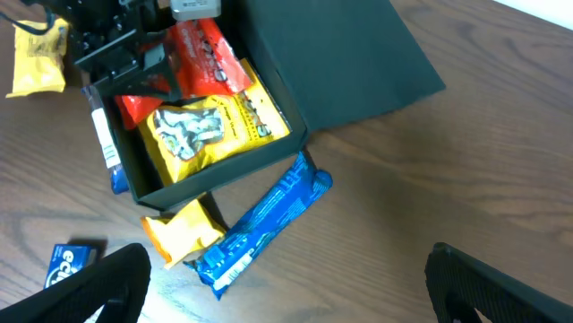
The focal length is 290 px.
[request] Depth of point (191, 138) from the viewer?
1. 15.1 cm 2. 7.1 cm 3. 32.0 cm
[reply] 3
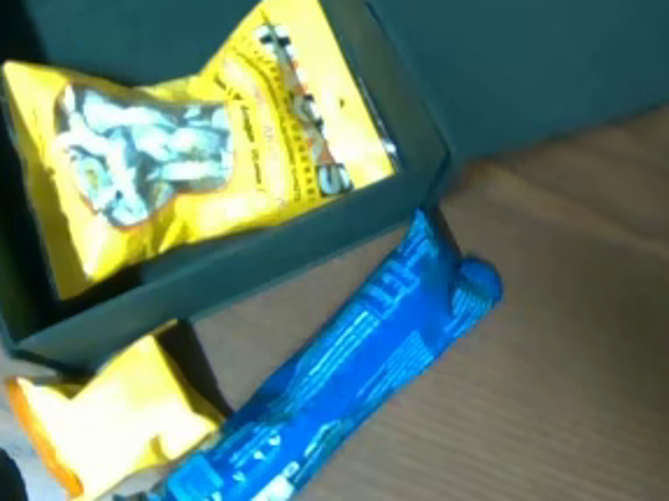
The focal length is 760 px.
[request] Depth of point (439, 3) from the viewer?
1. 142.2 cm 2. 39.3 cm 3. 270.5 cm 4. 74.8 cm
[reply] 2
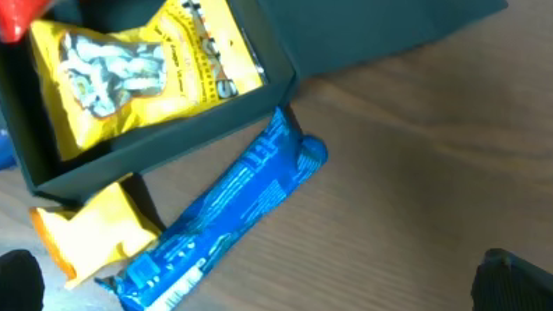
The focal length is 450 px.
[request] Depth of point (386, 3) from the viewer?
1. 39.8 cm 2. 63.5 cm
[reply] 1
